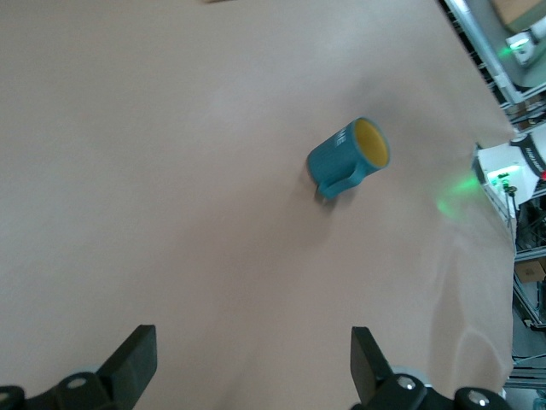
Which vertical adjustment, up or down in the camera picture, aims the jaws straight at the cup at [347, 157]?
up
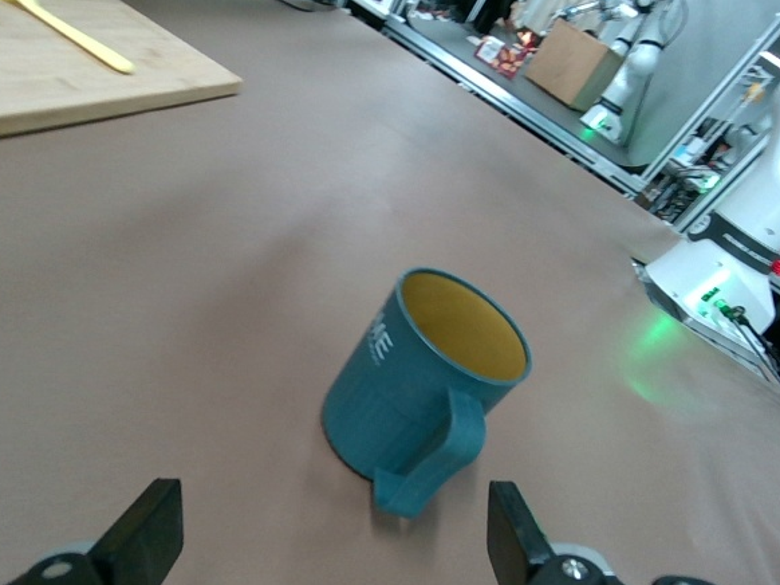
Which vertical adjustment, up or down in the camera picture, aims the jaws straight at the cup at [426, 370]?
up
